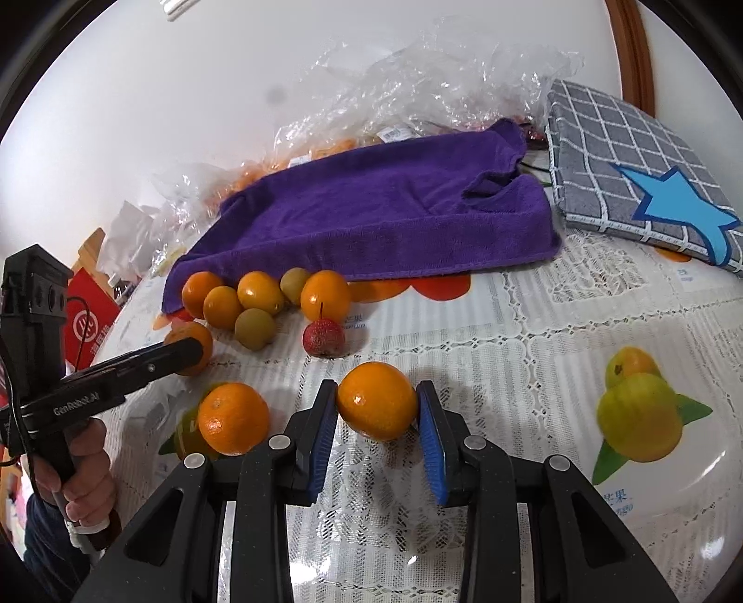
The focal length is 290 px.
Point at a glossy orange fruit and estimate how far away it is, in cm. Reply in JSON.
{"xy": [377, 402], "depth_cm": 10.3}
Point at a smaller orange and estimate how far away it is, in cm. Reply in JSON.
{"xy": [233, 413], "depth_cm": 12.0}
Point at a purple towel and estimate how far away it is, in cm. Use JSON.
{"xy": [447, 204], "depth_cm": 22.4}
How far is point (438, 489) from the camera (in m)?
0.07
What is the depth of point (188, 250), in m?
0.38
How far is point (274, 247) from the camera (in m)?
0.20
